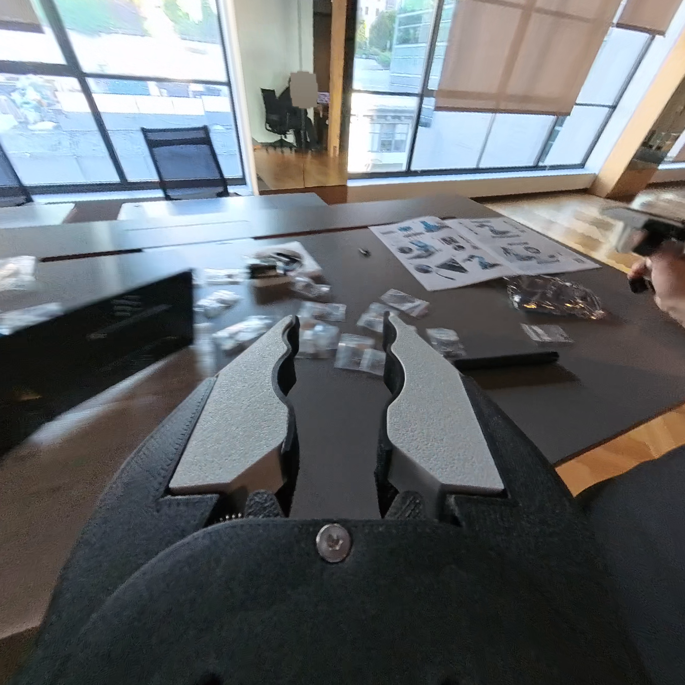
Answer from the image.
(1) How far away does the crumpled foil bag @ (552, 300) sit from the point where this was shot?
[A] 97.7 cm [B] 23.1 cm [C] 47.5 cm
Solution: [C]
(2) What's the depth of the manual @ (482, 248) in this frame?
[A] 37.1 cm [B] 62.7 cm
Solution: [B]
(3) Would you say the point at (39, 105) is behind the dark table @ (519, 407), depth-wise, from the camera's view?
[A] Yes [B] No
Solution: [A]
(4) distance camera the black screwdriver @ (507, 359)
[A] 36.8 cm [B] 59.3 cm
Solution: [A]
